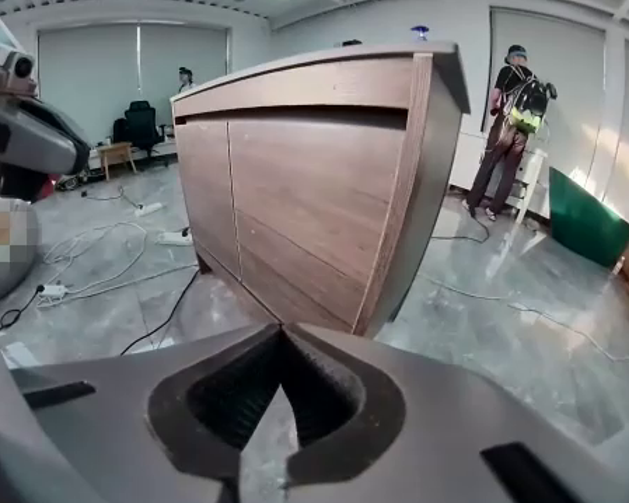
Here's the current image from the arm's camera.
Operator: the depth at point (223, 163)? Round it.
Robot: Somewhere near 44 centimetres.
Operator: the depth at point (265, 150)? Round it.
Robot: Depth: 33 centimetres.
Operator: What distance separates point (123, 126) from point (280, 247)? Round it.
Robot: Approximately 399 centimetres.
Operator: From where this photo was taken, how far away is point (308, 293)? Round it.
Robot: Estimated at 40 centimetres.
